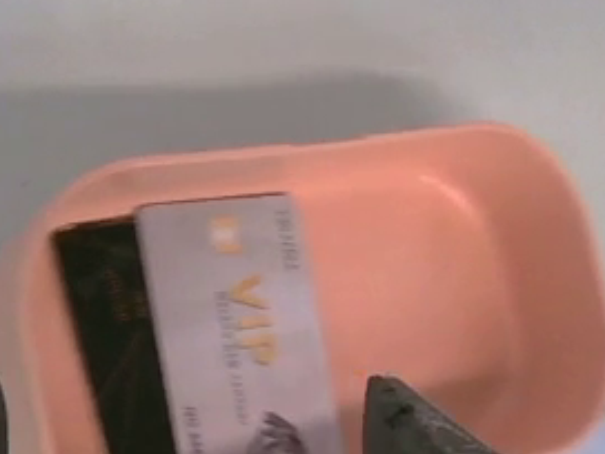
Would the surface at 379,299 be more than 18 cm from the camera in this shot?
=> Yes
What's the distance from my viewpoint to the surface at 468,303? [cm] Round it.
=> I'd estimate 33 cm.
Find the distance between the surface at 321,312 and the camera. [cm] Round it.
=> Approximately 30 cm.
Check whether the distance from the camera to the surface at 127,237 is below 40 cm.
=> Yes
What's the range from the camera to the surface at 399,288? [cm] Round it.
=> Close to 31 cm.
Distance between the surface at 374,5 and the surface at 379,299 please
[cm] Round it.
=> It comes to 11 cm.
